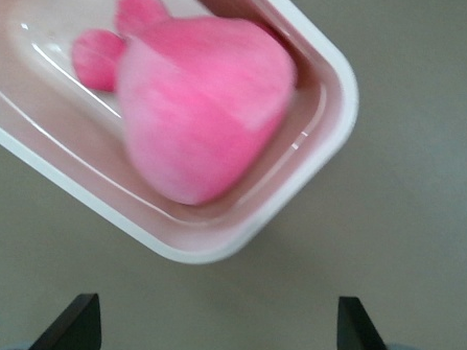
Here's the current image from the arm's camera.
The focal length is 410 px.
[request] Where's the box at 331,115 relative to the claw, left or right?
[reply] That's right.
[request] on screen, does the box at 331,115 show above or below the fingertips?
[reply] The box at 331,115 appears above the fingertips in the 2D image.
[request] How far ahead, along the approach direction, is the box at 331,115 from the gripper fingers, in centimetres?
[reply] Something like 20.0 centimetres.
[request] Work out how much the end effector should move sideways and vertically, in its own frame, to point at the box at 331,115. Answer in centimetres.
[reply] The gripper should go 8.4 centimetres right and 7.5 centimetres up.
